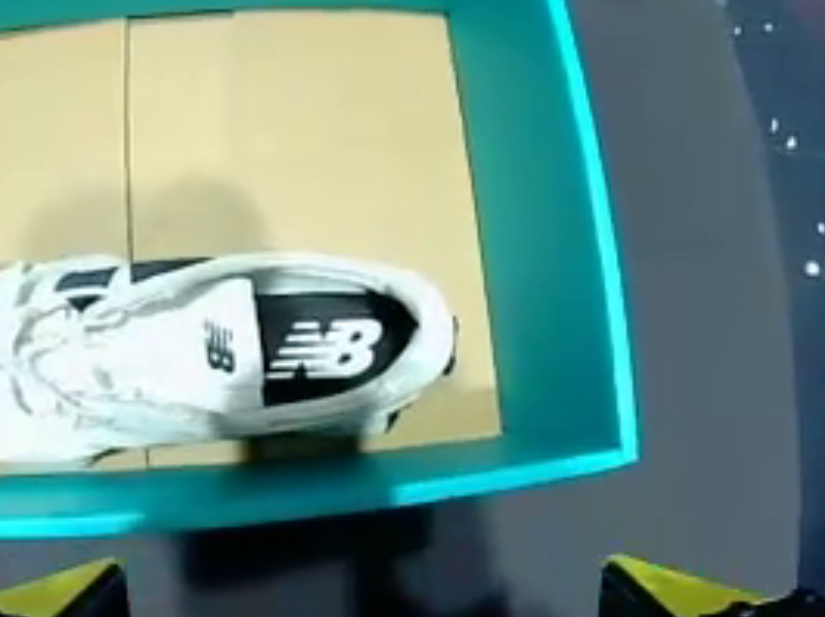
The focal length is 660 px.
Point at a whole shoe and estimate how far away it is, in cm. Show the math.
Pixel: (165, 351)
Edge pixels: (162, 265), (180, 447)
Size in pixels = sqrt((180 - 162)^2 + (447 - 265)^2) = 183 px
Physical size ≈ 7.9 cm
Depth = focal length * physical size / size in pixels = 660 * 7.9 / 183 = 28.5 cm
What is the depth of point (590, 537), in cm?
40.7
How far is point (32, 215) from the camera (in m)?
0.351
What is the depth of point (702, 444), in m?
0.431
